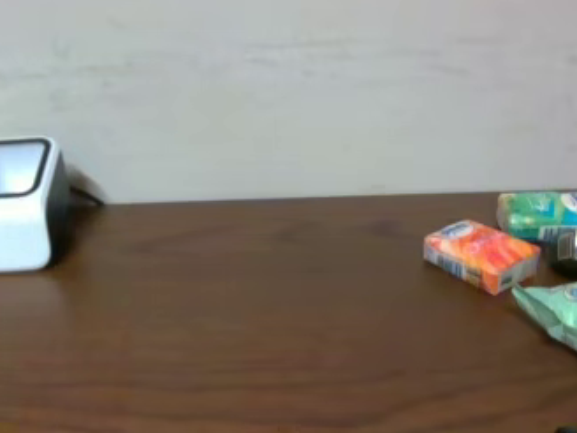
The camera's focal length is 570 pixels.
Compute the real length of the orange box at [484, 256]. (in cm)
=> 7.8 cm
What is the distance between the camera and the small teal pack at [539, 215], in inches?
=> 18.6 in
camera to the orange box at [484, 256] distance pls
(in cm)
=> 42.7 cm
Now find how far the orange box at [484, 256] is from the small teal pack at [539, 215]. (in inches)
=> 3.5 in
